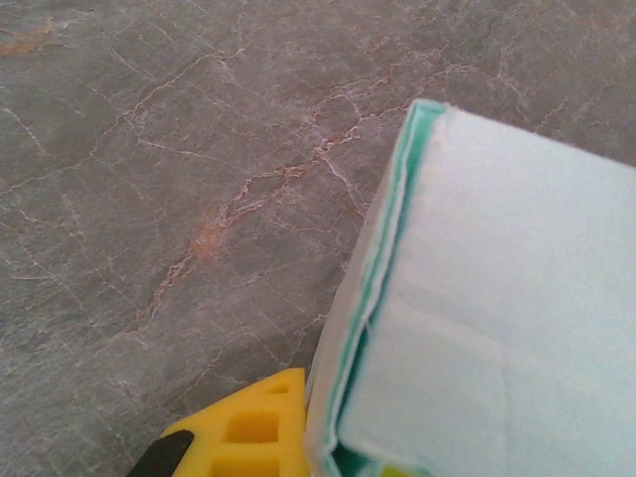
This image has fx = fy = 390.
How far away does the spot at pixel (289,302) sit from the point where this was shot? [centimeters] 13.5cm
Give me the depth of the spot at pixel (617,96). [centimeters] 27.7cm
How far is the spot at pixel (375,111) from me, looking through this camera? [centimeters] 18.8cm
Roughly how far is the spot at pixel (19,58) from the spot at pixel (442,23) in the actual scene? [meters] 0.223m
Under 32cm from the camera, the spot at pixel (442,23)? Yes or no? Yes
